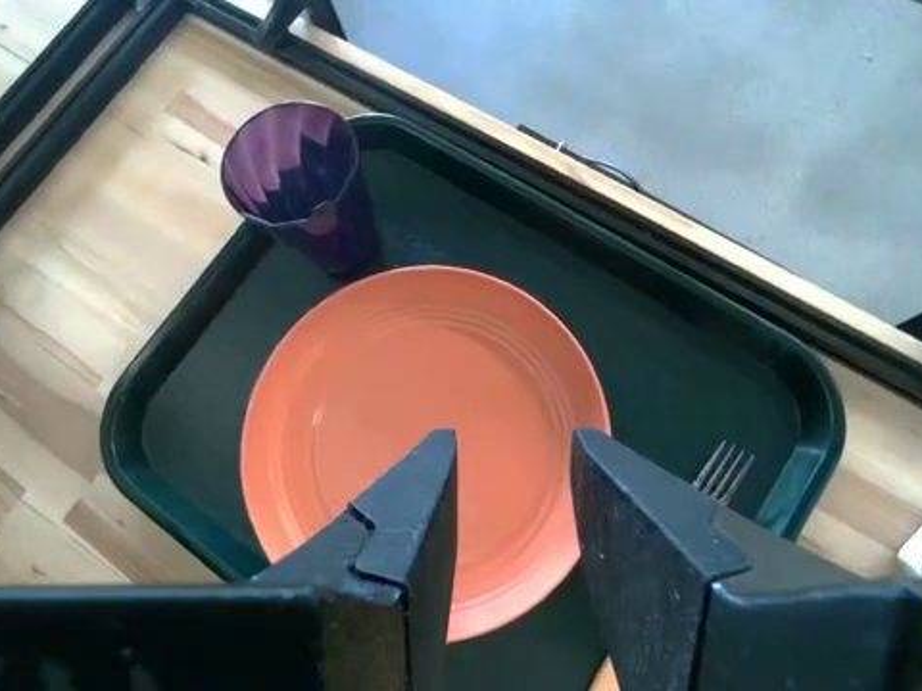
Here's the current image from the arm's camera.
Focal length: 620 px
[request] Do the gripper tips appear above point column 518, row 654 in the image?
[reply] Yes.
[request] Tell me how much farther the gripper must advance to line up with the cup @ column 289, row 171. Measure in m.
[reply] In the gripper's forward direction, the gap from the tips to the cup @ column 289, row 171 measures 0.354 meters.
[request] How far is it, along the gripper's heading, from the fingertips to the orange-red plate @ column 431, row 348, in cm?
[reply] Projected onto the approach axis, the distance from the fingertips to the orange-red plate @ column 431, row 348 comes to 33.5 centimeters.
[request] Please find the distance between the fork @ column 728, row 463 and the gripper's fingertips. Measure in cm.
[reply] The gap between the jaw tips and the fork @ column 728, row 463 is about 36.4 centimeters.
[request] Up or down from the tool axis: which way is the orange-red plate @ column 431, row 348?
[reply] To aim directly at the orange-red plate @ column 431, row 348, the end effector must shift, in its own frame, down.
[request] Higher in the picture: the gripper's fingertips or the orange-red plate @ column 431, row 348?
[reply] In the picture, the orange-red plate @ column 431, row 348 appears higher than the gripper's fingertips.
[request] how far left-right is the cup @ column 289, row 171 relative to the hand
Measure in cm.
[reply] Seen from the wrist camera, the cup @ column 289, row 171 is offset from the fingertips by 13.1 centimeters left.
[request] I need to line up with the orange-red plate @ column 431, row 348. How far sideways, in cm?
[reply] The sideways correction needed to align the end effector with the orange-red plate @ column 431, row 348 is 3.3 centimeters left.
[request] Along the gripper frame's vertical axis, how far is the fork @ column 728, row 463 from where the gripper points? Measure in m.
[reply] The up/down offset of the fork @ column 728, row 463 from the tool axis, in the gripper frame, is 0.167 meters down.
